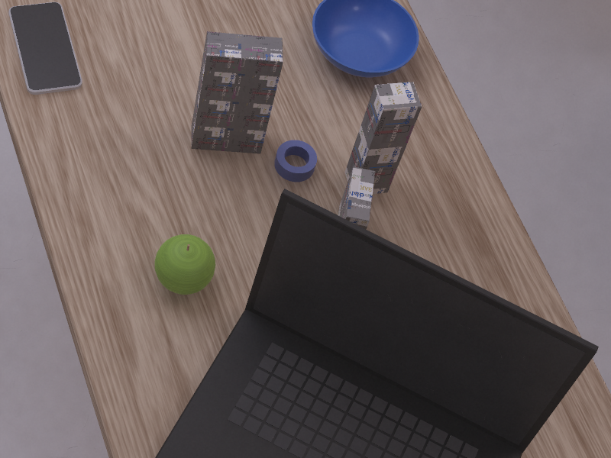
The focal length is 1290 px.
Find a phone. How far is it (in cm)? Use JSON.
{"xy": [45, 48], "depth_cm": 166.3}
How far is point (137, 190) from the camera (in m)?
1.580
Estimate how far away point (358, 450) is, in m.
1.430
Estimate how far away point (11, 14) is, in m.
1.684
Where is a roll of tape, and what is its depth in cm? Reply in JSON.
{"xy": [292, 170], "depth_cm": 161.3}
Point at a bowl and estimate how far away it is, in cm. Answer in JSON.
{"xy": [365, 36], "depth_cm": 177.6}
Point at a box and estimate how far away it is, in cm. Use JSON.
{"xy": [236, 91], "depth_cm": 153.4}
